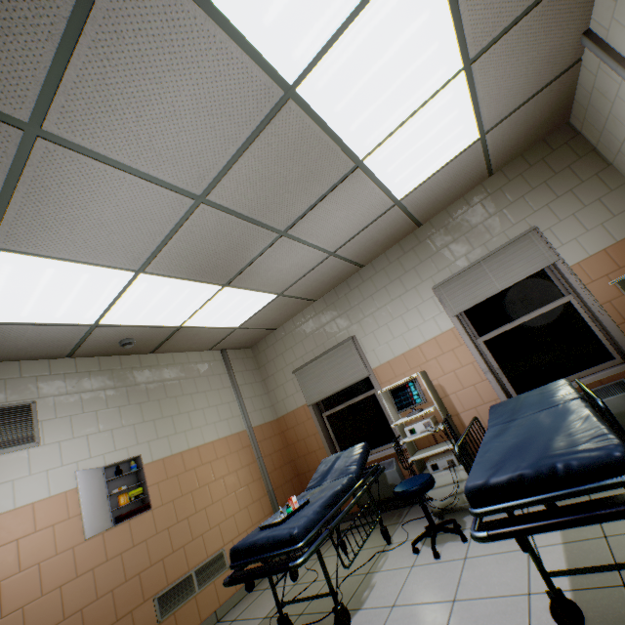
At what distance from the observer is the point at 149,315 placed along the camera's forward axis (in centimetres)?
362

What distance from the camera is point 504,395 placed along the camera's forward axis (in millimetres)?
3752

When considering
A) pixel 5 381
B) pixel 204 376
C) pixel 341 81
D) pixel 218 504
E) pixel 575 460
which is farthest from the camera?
pixel 204 376

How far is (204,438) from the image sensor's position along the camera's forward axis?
4.48 metres

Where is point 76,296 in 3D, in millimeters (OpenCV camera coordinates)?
(-2134, -146, 2828)

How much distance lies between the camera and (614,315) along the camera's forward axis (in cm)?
327

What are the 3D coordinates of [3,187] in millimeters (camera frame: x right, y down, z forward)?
(-1777, -716, 1797)

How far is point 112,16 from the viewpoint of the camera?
1354 mm

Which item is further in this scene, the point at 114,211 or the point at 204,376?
the point at 204,376

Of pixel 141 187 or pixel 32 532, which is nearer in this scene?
pixel 141 187

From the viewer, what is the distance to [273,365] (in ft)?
19.1

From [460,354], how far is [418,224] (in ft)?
6.11

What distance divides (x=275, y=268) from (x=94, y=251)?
6.11 ft

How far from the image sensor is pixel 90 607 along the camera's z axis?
282 cm

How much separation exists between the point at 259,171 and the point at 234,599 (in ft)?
15.4

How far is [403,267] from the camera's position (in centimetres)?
455

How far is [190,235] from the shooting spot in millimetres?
2734

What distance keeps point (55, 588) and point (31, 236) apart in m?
3.00

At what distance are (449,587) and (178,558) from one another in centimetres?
288

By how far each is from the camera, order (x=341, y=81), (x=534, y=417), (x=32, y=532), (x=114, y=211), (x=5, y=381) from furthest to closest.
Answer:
(x=5, y=381) > (x=32, y=532) > (x=534, y=417) > (x=114, y=211) > (x=341, y=81)

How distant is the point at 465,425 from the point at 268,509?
3077mm

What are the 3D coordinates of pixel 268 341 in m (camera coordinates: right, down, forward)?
(-0.85, 0.55, 5.95)

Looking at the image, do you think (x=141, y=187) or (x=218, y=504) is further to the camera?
(x=218, y=504)
